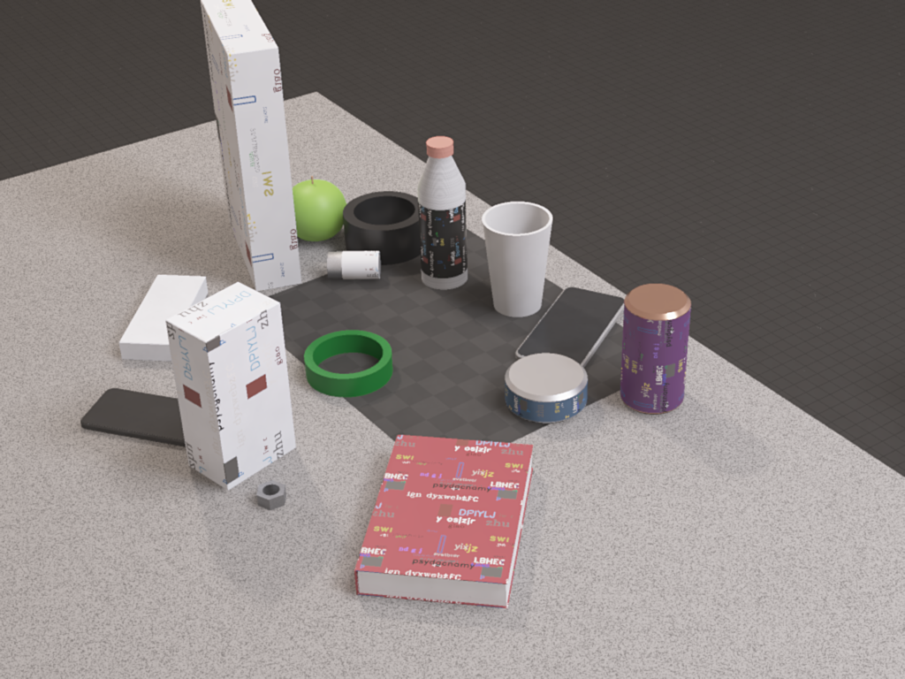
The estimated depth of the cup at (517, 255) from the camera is 1.58 m.
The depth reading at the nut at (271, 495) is 1.36 m.
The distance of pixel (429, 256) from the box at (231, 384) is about 0.40 m.
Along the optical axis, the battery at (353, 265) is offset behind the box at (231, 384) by 0.36 m.
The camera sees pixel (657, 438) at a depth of 1.44 m.
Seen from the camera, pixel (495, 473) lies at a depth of 1.35 m.
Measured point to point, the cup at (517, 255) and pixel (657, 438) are 0.27 m apart.
